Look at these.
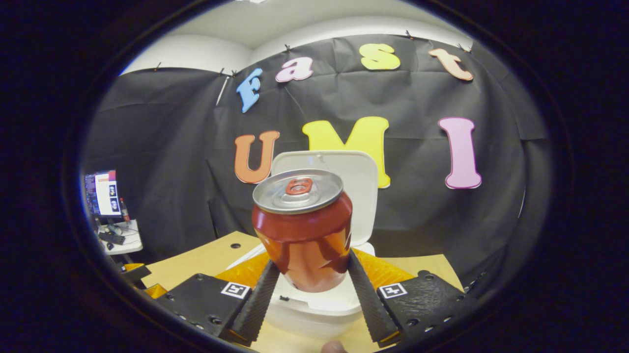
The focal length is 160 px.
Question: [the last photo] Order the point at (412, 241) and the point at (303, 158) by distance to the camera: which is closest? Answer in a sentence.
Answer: That would be the point at (303, 158).

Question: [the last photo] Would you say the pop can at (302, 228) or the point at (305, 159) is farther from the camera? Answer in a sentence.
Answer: The point at (305, 159) is further away.

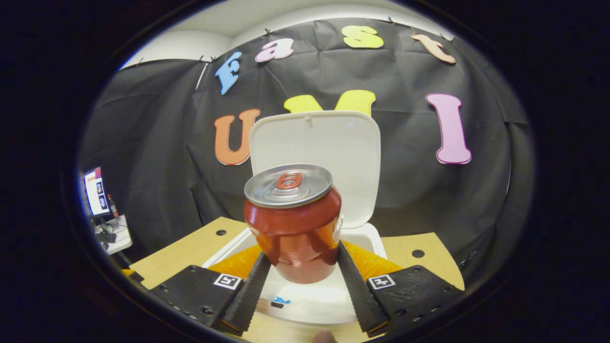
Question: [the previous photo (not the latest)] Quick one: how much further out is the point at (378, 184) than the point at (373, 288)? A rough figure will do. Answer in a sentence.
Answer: The point at (378, 184) is 48 cm farther back.

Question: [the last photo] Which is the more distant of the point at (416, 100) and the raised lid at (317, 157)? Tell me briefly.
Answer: The point at (416, 100), by depth.

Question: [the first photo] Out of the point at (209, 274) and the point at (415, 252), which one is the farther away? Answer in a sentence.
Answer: The point at (415, 252) is the more distant one.

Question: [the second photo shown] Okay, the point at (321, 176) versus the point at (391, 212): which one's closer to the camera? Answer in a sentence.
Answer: That's the point at (321, 176).

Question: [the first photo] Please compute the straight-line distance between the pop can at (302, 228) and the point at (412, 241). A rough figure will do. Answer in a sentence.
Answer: I get 64 cm.

